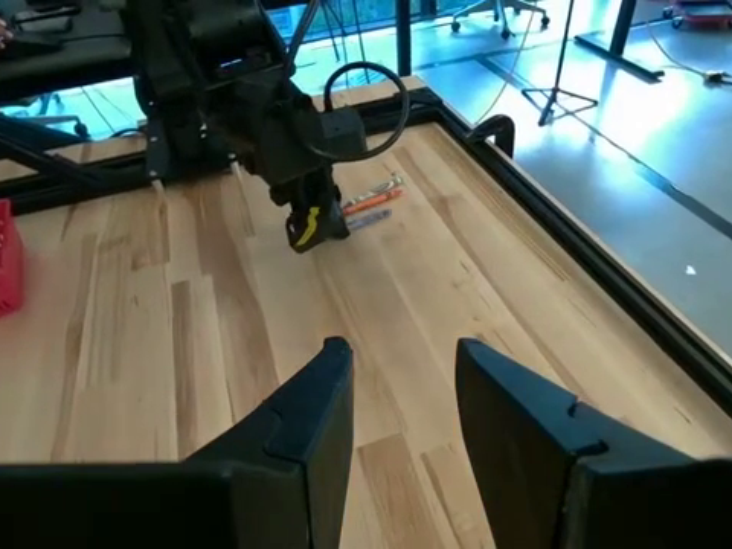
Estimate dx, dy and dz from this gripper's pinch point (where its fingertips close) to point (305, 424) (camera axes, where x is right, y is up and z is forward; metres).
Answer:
(-0.018, -0.002, -0.043)

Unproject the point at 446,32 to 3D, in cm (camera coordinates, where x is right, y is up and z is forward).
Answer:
(57.6, 174.0, 354.2)

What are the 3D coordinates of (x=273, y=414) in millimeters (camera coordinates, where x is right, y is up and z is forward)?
(-13, -20, 69)

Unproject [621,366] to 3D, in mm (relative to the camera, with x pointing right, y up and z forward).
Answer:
(213, -77, 411)

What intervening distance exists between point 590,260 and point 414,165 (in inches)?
10.75

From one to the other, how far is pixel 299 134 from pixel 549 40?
3.496 meters

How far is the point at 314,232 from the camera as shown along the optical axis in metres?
0.464

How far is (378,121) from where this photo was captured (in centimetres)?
74.8

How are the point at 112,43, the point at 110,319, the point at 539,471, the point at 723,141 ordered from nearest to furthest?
the point at 539,471 → the point at 110,319 → the point at 112,43 → the point at 723,141

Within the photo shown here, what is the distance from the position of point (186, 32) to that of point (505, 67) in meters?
3.031

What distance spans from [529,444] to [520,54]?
3.546 m

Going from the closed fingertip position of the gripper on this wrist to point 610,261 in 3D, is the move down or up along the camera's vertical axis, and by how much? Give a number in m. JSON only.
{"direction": "up", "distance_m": 0.031}

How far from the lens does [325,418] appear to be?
6.8 cm

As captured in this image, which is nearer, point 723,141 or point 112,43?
point 112,43

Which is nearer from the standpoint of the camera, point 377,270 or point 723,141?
point 377,270

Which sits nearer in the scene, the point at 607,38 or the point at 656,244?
the point at 656,244

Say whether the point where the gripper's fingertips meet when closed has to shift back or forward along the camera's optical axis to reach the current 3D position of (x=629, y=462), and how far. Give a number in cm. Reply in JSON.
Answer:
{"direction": "back", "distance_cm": 5.2}

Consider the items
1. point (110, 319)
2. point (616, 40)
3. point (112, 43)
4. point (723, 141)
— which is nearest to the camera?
point (110, 319)

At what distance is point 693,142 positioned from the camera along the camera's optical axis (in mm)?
2281

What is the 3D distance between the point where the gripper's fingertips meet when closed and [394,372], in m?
0.323

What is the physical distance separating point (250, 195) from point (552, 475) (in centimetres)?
62.1

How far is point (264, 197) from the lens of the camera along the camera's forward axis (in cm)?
64.0

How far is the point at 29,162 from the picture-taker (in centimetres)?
61.9

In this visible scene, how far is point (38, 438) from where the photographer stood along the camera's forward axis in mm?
402

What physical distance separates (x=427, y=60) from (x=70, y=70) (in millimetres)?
2659

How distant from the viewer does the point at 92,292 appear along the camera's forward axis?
0.529 m

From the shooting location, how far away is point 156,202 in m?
0.652
